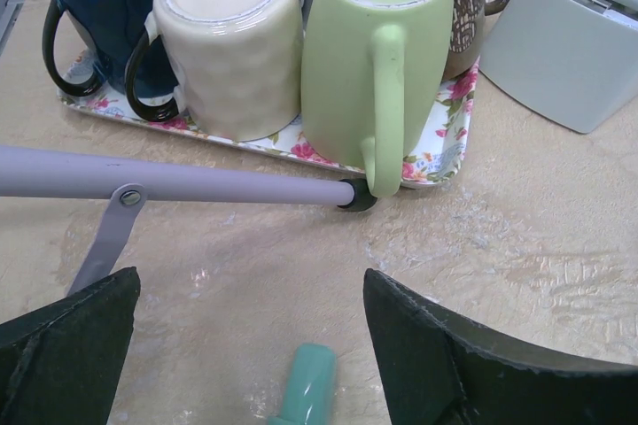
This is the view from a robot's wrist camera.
Q1. Suppose the image were accidentally flipped top-to-bottom. On which side of centre would the flowered tray @ (443, 151) then be, left or right?
A1. right

Q2. Scanning the image from right to left, is the cream mug @ (236, 70) passed before the grey tripod leg @ (111, 177)?
A2. yes

Q3. To slide the cream mug @ (236, 70) toward the grey tripod leg @ (111, 177), which way do I push it, left or right, from the camera's view?
A3. left

Q4. If a sensor reports each object's distance from the lens in meters, which reading would be lower, the mint nub @ (307, 382) or the grey tripod leg @ (111, 177)?
A4. the grey tripod leg

Q5. In a depth map from this camera where larger values mean farther, would the grey tripod leg @ (111, 177) have a smaller value than the mint nub @ (307, 382)?
A5. yes

